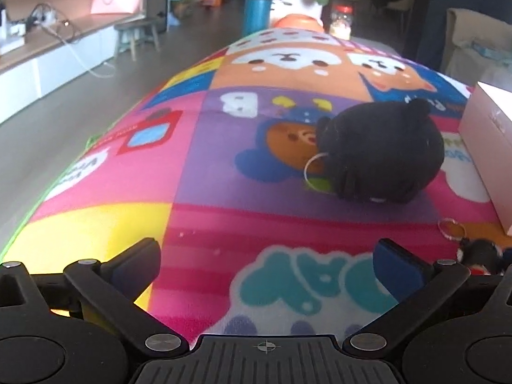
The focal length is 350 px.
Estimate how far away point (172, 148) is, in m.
0.273
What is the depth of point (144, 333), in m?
0.061
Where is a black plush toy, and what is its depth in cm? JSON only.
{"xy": [384, 151], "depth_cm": 21.6}
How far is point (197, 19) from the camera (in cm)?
318.2
